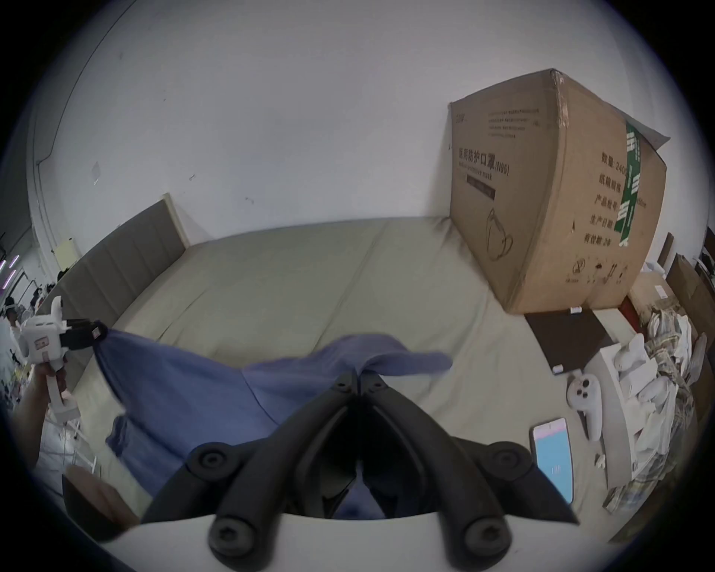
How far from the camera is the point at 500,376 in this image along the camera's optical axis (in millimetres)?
292

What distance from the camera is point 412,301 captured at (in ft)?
1.529

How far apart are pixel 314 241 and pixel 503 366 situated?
0.706 meters

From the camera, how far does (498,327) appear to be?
37.2 cm

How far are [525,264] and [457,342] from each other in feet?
0.683

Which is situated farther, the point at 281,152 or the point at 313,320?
the point at 281,152

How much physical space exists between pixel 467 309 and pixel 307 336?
34.8 cm

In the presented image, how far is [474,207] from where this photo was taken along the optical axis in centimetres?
56.2

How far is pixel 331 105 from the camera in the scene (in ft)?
2.034

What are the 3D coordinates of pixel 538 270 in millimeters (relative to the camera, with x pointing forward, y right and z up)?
(313, 354, 32)

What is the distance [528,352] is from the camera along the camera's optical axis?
312 millimetres

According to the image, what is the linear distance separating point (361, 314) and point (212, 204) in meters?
1.047

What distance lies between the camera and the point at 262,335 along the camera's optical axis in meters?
0.429

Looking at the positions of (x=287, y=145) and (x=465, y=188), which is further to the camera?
(x=287, y=145)

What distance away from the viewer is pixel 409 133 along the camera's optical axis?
0.672 meters

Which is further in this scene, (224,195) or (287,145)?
(224,195)

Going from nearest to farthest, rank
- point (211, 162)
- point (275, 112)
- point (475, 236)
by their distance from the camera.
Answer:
point (475, 236), point (275, 112), point (211, 162)

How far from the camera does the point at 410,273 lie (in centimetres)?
54.8

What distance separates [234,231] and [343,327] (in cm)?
95.8

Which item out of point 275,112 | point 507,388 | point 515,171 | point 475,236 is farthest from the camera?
point 275,112

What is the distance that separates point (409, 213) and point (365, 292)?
0.548 m

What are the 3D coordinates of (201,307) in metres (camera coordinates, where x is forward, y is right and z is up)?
(0.536, -0.479, -0.065)

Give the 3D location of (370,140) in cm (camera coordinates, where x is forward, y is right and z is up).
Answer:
(70.6, 5.3, 57.5)
